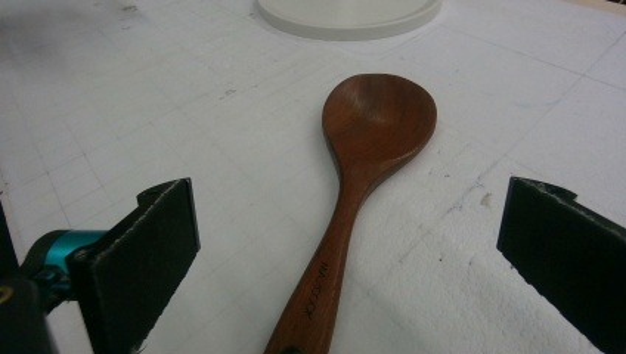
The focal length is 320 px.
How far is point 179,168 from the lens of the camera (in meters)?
0.206

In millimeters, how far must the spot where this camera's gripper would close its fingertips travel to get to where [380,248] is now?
63

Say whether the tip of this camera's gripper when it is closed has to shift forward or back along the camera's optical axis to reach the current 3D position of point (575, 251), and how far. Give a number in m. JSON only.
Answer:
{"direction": "back", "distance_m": 0.043}

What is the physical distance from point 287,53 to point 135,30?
184 millimetres

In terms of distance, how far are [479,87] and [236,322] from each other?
0.763 ft

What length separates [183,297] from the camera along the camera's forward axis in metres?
0.151

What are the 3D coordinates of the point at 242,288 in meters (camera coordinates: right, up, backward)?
(-0.033, -0.053, -0.153)

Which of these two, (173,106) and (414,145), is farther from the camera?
(173,106)

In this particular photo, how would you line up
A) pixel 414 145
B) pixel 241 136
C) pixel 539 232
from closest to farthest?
1. pixel 539 232
2. pixel 414 145
3. pixel 241 136

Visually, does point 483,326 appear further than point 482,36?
No

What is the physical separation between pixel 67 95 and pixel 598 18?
1.600 ft

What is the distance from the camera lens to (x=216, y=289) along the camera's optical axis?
15.3 cm

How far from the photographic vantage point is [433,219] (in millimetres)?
172

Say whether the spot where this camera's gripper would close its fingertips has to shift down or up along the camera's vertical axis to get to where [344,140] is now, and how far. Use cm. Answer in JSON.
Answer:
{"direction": "up", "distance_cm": 2.8}

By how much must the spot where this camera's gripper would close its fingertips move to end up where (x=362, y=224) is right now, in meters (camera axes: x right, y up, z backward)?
(0.018, -0.019, -0.059)

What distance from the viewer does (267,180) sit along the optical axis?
196 mm

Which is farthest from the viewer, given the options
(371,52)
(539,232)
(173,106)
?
(371,52)

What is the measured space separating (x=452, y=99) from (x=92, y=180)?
0.254 metres

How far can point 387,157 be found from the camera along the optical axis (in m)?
0.186

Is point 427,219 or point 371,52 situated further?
point 371,52

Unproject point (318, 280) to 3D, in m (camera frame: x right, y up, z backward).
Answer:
(0.002, -0.045, -0.139)

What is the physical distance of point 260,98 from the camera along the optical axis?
25.1 centimetres

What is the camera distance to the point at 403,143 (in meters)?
0.194

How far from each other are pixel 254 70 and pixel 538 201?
0.248m

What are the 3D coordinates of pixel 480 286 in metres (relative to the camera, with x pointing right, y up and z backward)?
(0.077, -0.051, -0.147)

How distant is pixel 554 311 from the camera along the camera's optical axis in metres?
0.138

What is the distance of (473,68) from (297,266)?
218 mm
